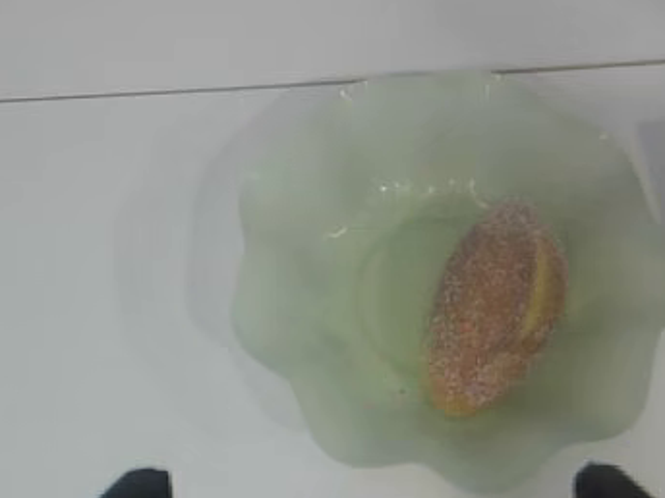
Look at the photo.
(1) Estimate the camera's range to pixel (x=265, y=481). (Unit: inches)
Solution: Approximately 18.8 inches.
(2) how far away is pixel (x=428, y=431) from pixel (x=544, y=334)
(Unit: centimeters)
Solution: Approximately 7.5 centimeters.
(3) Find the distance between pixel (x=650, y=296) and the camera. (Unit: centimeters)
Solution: Approximately 46.8 centimeters.
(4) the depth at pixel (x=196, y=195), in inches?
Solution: Approximately 20.9 inches.
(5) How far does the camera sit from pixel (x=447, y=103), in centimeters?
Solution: Approximately 50.4 centimeters.
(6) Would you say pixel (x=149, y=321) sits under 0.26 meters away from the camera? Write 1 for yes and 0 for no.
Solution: 0
